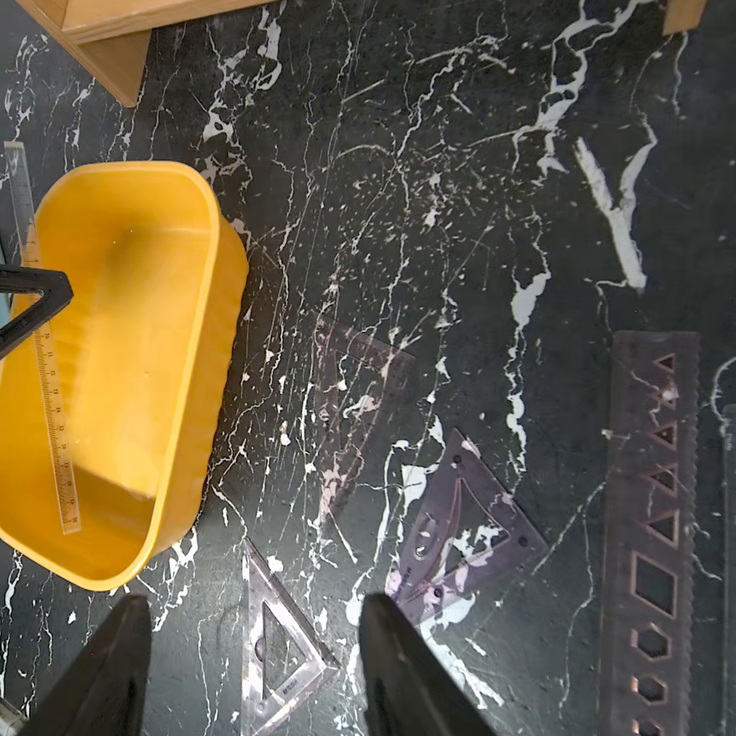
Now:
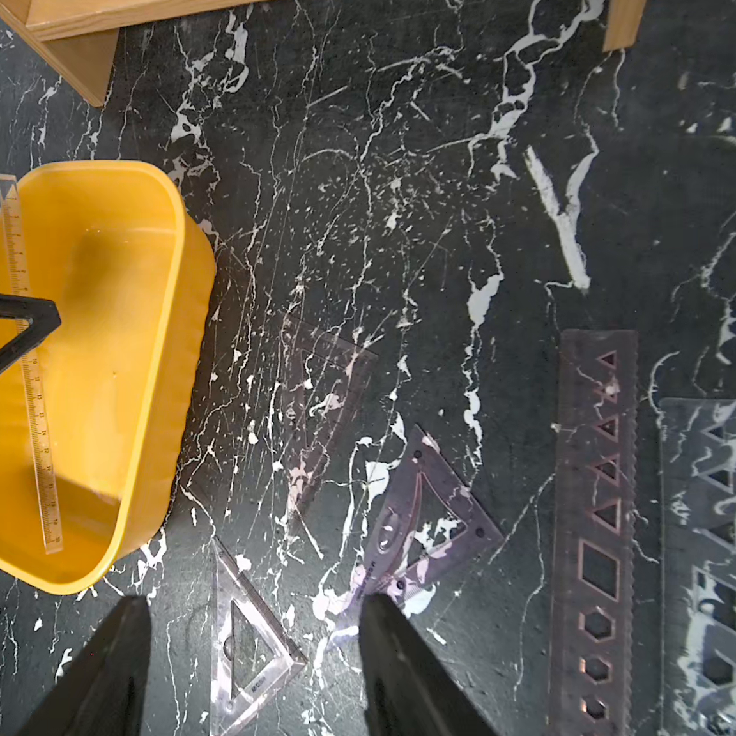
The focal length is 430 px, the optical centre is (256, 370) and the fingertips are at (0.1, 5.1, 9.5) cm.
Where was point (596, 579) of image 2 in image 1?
[650, 594]
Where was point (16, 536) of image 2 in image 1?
[51, 530]
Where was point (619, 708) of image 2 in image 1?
[675, 732]
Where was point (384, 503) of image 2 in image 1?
[421, 508]
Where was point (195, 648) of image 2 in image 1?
[227, 647]
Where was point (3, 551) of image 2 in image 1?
[38, 544]
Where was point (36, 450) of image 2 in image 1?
[57, 446]
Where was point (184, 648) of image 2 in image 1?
[216, 647]
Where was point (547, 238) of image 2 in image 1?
[599, 235]
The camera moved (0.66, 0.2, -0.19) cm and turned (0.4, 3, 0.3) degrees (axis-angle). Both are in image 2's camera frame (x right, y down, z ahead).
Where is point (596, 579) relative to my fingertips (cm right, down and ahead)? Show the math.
Same point in image 1: (650, 594)
Lens distortion: small
With the camera's turn undone = (650, 594) rotated by (-0.4, -3, -0.3) degrees = (613, 586)
Parallax in x = 613 − 596 = 17 px
Pixels from centre = 613 − 256 = 357 px
Depth = (focal length × move right − pixels from centre × move ahead) ÷ parallax = (430 × 0.66 − 357 × (-0.19)) ÷ 17 = (283.8 − (-67.83)) ÷ 17 = 351.63 ÷ 17 = 20.7 cm
Right of the camera ≈ 16.5 cm
Down from the camera ≈ 9.4 cm
From the fingertips = (right, down, depth) − fingertips = (16.5, 9.4, 20.7) − (0.1, 5.1, 9.5) = (16.4, 4.3, 11.2) cm
Is that point where the fingertips would close? no
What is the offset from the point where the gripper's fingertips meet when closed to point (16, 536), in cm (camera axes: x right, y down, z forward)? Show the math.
Same point in image 1: (51, 530)
Lens distortion: small
With the camera's turn undone = (51, 530) rotated by (-0.4, -3, -0.3) degrees = (23, 539)
Parallax in x = 23 − 16 = 7 px, too small to triangulate
Depth by eye ≈ 29.6 cm
Right of the camera ≈ -16.6 cm
Down from the camera ≈ 10.6 cm
From the fingertips = (right, down, depth) − fingertips = (-16.6, 10.6, 29.6) − (0.1, 5.1, 9.5) = (-16.7, 5.5, 20.1) cm
Is that point where the fingertips would close? no
